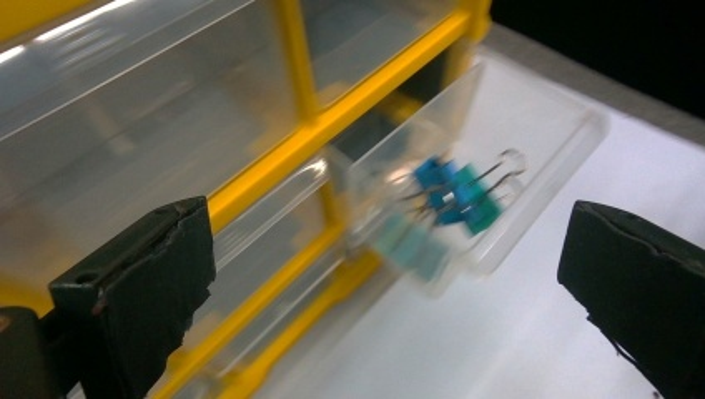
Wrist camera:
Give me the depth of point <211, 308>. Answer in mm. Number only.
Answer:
196
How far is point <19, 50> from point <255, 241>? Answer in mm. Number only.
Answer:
132
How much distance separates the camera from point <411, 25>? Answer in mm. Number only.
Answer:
188
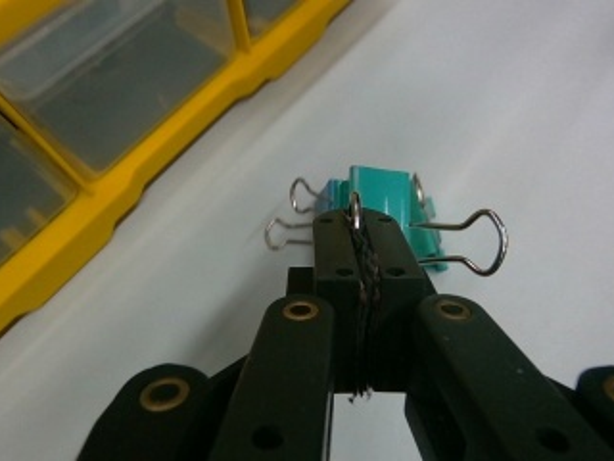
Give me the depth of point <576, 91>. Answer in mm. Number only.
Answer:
261
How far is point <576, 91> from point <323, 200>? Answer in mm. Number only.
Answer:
181
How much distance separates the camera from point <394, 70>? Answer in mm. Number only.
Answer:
272
